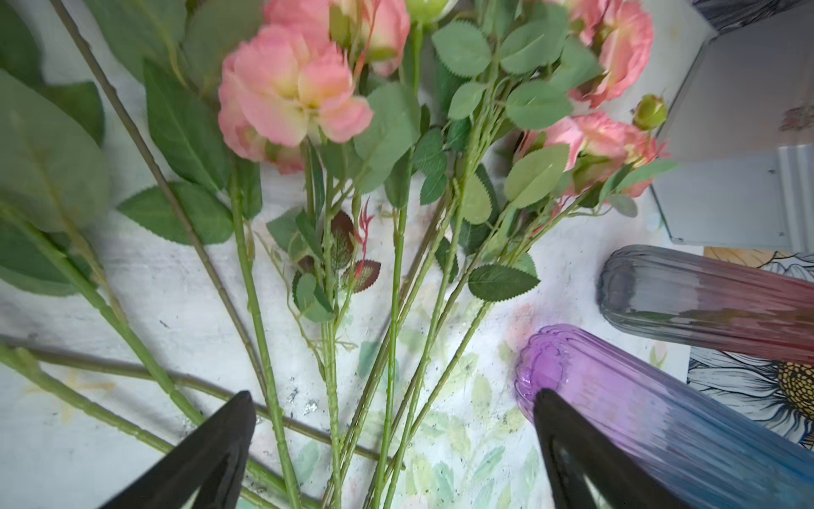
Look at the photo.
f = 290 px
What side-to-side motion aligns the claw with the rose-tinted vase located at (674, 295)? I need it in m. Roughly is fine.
0.29 to the right
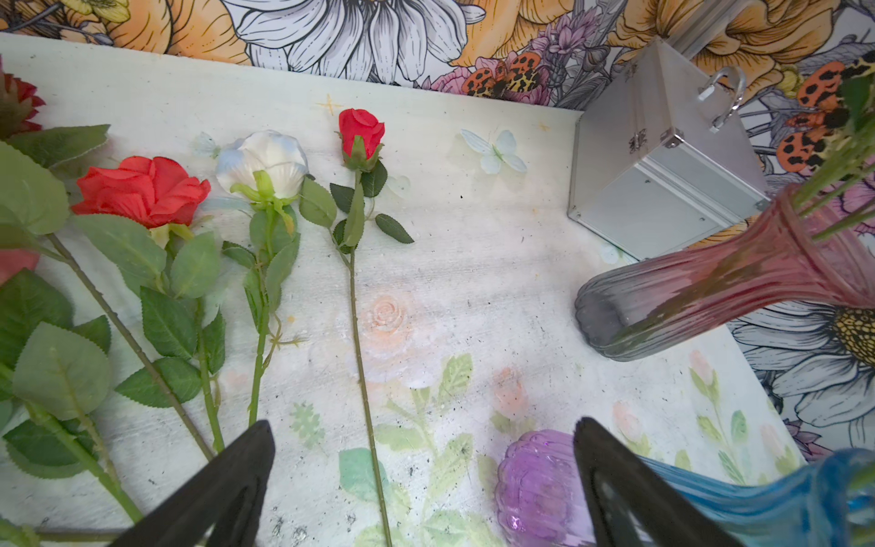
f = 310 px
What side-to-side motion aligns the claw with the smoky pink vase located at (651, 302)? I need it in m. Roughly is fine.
0.24 to the right
